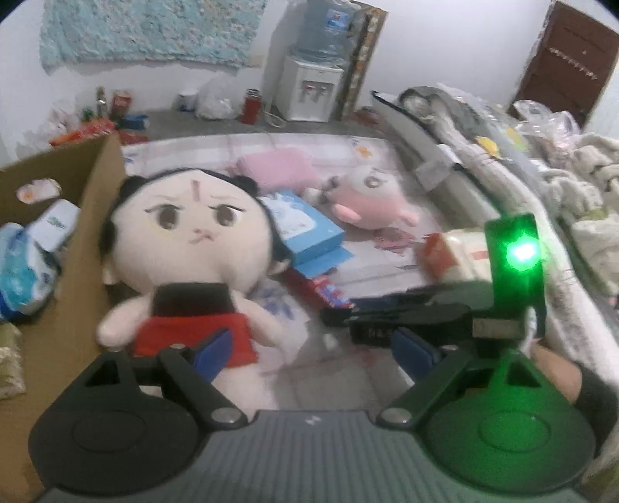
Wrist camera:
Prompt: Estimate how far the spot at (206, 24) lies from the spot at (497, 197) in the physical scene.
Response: 153.7 centimeters

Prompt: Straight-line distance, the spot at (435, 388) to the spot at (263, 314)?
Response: 16.3 centimeters

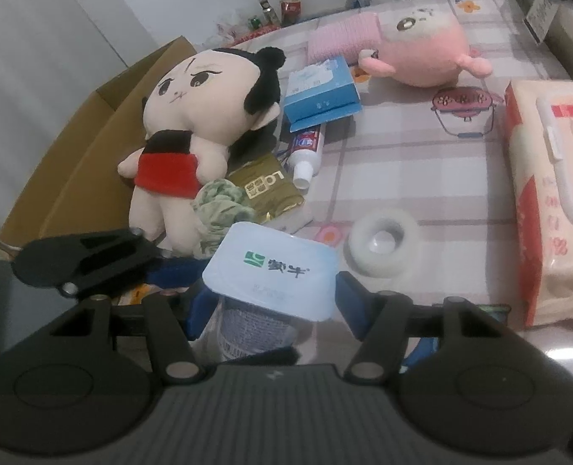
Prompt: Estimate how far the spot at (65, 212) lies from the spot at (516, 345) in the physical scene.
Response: 34.0 centimeters

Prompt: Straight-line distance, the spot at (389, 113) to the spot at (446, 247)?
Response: 15.3 centimeters

